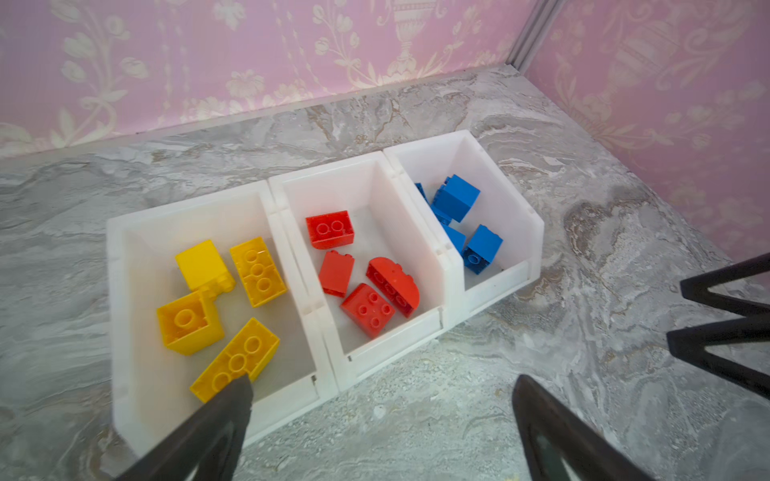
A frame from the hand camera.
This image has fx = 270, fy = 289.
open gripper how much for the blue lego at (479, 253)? Side to side, the width of the blue lego at (479, 253) is about 1.3 in.
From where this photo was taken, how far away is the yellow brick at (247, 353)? Along the camera's viewing axis, the yellow brick at (247, 353) is 9.1 in out.
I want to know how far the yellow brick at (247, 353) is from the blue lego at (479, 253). The segment joining the yellow brick at (247, 353) and the blue lego at (479, 253) has a length of 9.7 in.
